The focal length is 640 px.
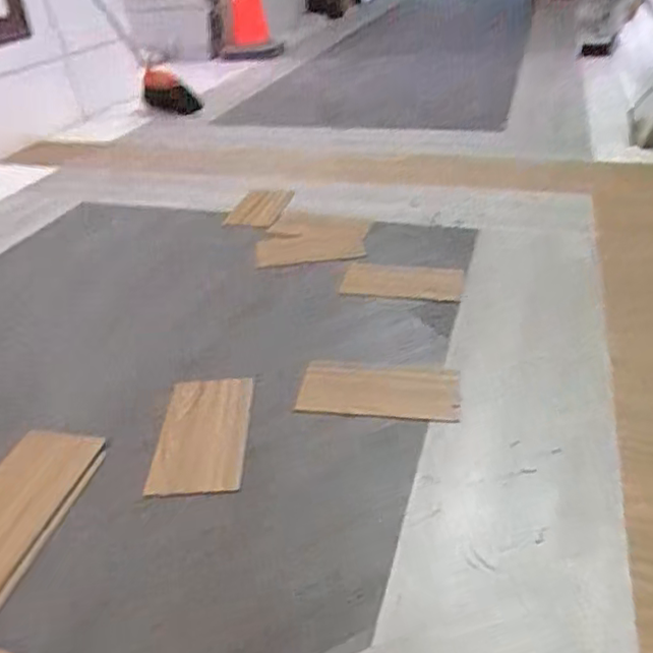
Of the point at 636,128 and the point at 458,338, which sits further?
the point at 636,128

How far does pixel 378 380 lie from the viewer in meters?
1.19

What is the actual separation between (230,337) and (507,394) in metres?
0.62

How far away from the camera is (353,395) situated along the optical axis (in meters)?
1.16

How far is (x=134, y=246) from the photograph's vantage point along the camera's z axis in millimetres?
1421

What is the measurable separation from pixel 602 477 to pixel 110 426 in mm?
824

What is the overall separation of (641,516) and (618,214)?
1.22m

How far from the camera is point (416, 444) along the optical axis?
1037mm

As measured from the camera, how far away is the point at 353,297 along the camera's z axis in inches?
57.60

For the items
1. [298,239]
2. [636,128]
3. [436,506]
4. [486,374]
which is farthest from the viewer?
[636,128]

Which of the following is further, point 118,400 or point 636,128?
point 636,128

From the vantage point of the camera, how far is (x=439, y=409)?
1141mm

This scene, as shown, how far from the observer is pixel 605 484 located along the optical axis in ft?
3.18

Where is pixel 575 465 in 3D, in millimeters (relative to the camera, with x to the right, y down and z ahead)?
(388, 217, 1003)

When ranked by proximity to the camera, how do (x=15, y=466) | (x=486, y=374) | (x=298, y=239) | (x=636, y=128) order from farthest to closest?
1. (x=636, y=128)
2. (x=298, y=239)
3. (x=486, y=374)
4. (x=15, y=466)

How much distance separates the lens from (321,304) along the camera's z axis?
1460 millimetres

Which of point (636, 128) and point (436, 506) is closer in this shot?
point (436, 506)

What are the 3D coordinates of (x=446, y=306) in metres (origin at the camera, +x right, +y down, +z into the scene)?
(0.258, -0.043, 1.390)

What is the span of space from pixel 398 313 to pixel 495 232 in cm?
41.9

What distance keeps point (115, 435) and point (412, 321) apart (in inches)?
25.89

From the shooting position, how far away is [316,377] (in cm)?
120.1

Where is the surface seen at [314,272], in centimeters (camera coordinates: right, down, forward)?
(-2.7, -12.6, 149.4)

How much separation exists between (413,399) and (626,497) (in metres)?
0.37
